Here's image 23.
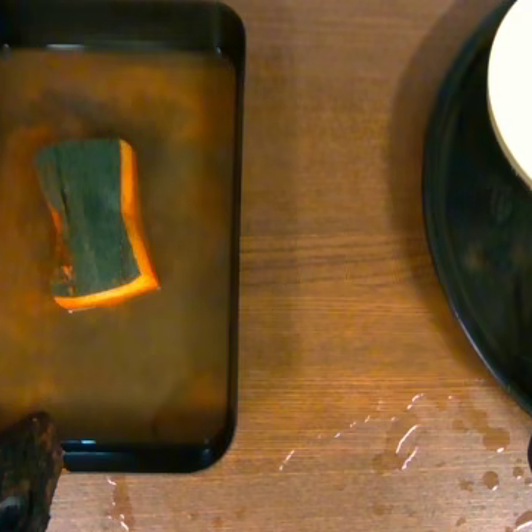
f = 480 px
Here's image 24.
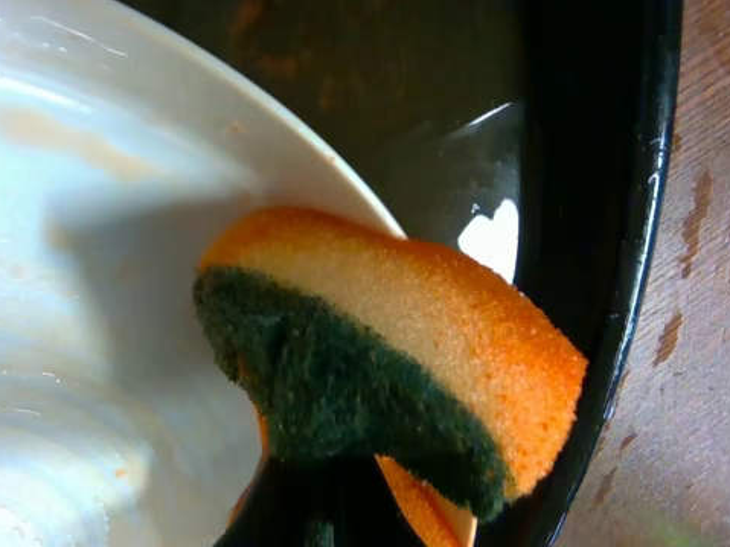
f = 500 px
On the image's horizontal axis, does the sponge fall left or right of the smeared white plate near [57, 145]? right
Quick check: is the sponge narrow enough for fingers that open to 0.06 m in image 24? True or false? True
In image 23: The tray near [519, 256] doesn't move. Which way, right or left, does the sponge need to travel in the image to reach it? right
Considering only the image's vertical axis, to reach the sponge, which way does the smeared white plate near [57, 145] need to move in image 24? down
